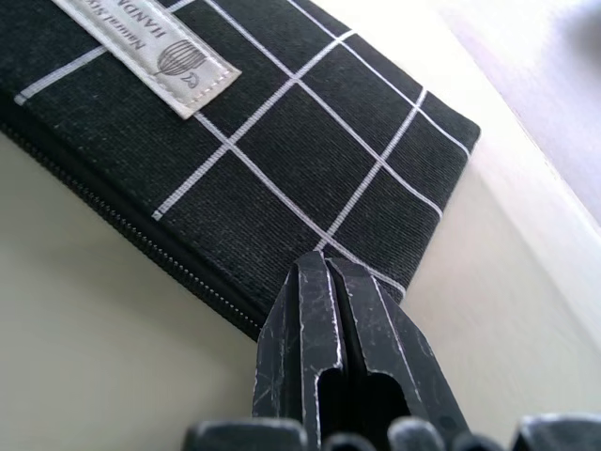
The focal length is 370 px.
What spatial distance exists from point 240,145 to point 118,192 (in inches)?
1.38

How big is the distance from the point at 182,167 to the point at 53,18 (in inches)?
2.20

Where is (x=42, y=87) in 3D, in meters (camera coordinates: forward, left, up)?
(0.090, 0.062, 0.034)

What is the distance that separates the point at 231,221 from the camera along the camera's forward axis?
96 mm

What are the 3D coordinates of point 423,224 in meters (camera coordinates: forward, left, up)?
(0.125, -0.043, 0.000)

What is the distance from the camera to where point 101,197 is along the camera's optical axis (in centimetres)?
9.2

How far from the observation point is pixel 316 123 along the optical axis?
0.394ft

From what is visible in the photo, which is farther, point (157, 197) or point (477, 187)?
point (477, 187)

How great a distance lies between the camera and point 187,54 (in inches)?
4.27

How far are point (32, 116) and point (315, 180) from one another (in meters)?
0.075

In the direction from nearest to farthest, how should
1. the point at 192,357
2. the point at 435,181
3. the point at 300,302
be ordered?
the point at 300,302
the point at 192,357
the point at 435,181

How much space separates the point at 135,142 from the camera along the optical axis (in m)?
0.094

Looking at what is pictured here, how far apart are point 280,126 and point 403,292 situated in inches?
2.51

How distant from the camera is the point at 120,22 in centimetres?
10.4

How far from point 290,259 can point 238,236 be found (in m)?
0.016

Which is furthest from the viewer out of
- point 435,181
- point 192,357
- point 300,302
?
point 435,181

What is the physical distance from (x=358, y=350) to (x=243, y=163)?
2.49 inches

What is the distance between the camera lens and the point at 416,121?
139mm

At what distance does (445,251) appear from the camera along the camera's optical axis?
0.142 m

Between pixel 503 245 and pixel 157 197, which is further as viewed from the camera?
pixel 503 245

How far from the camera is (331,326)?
6.4 centimetres

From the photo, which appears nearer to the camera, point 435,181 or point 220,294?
point 220,294

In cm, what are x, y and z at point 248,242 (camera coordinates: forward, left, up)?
(9.6, 1.2, -0.5)
